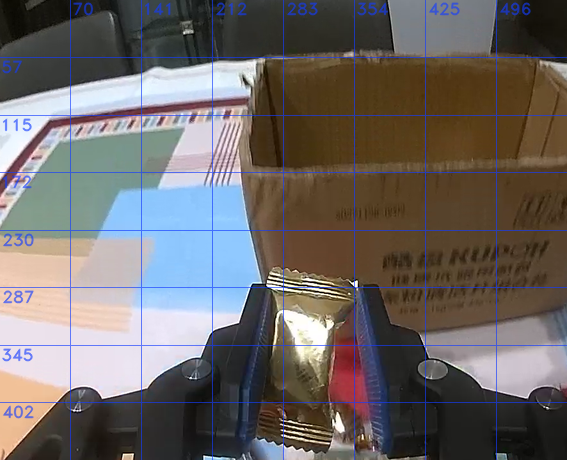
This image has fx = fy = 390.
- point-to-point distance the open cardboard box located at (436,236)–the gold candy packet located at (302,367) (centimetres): 11.5
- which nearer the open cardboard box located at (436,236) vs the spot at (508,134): open cardboard box located at (436,236)
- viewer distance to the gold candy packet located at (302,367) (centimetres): 10.8
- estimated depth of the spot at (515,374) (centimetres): 23.5
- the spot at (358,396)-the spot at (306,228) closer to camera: spot at (306,228)
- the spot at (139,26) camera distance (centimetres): 142.1
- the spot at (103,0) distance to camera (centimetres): 129.9
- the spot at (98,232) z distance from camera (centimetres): 38.3
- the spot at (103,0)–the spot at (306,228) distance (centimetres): 163.8
